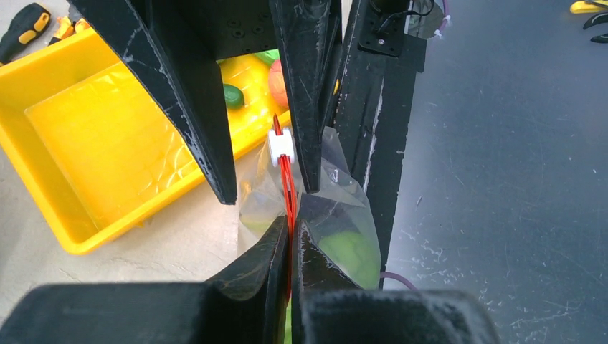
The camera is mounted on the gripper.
1. What distance separates the spot at (x=288, y=183) from the spot at (x=36, y=127)?
0.450 metres
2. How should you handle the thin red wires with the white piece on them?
Gently, without yanking or pinching
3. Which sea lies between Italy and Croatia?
The Adriatic Sea lies between Italy and Croatia.
4. The spot at (x=465, y=212) is how far from the strip at (x=292, y=226)?
0.391 metres
5. Depth of the spot at (x=404, y=261) from the viewer?
0.413 metres
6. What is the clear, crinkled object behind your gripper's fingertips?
A plastic bag
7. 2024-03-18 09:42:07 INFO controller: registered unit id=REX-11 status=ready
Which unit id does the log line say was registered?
REX-11
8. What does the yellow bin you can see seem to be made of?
Plastic
